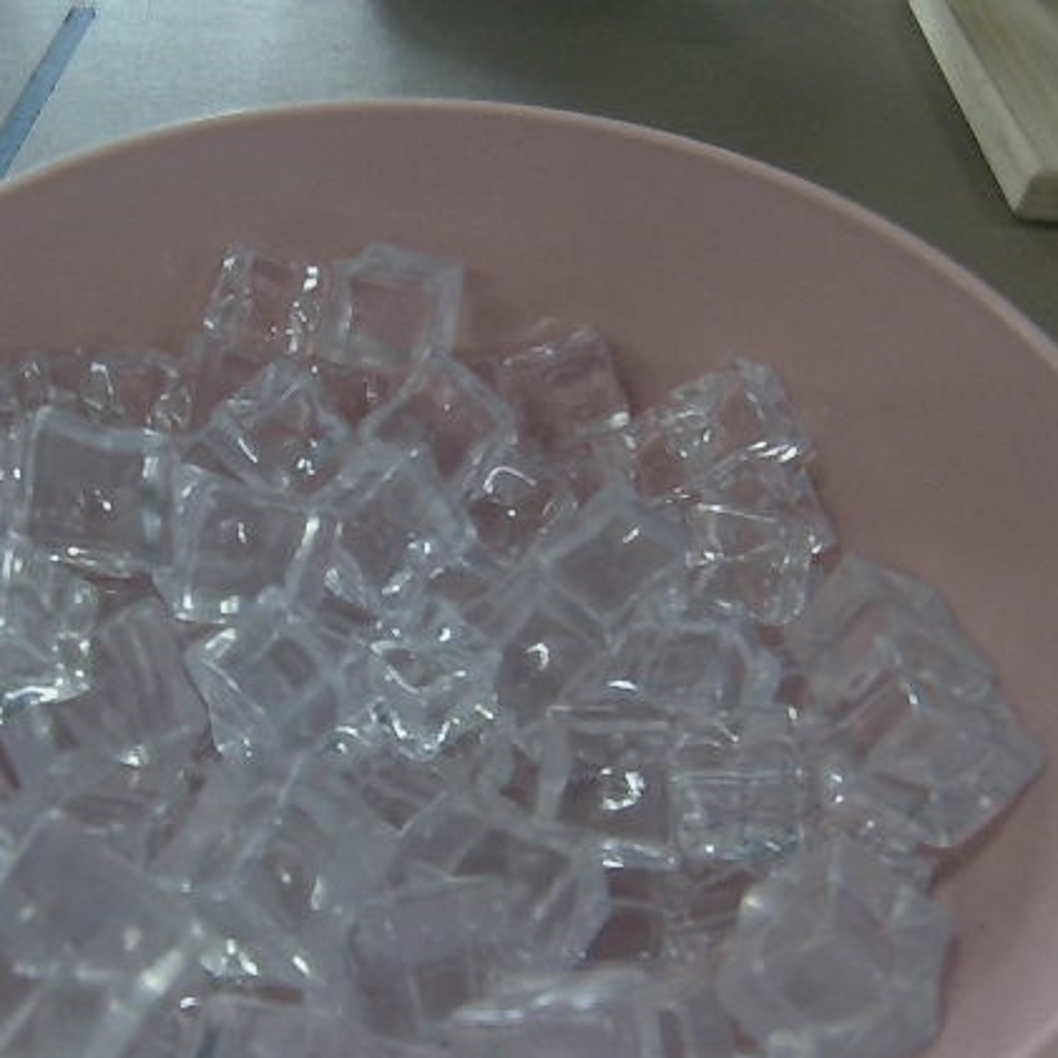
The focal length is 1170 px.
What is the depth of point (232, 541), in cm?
18.9
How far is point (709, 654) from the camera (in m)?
0.19
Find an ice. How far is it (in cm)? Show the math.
Pixel: (830, 968)
Opposite edges: (766, 879), (913, 1052)
Span in pixels = √((913 - 766)² + (1052 - 879)²) = 227 px
Actual span ≈ 3.1 cm
Depth = focal length × actual span / span in pixels = 1170 × 3.1 / 227 = 16.0 cm
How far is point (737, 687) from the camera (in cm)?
19.2
